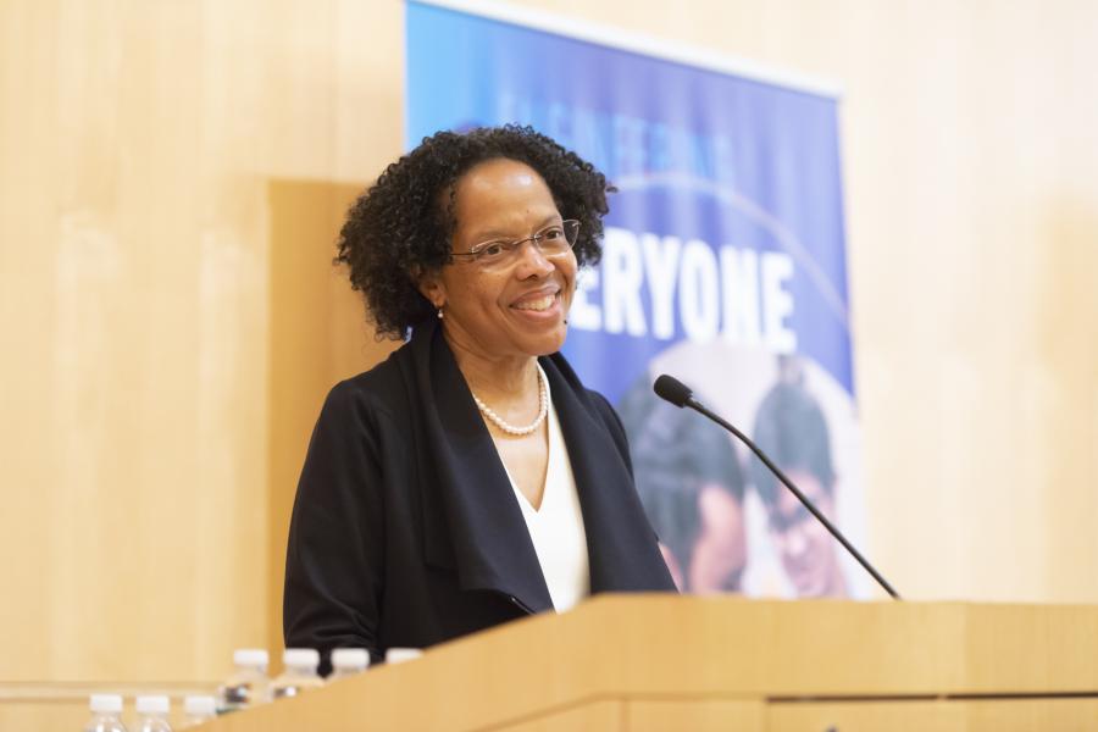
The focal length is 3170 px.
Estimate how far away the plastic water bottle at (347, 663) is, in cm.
361.3
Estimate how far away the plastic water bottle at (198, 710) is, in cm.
419.9
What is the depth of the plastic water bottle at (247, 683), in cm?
410.9
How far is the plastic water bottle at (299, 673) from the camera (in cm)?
384.6
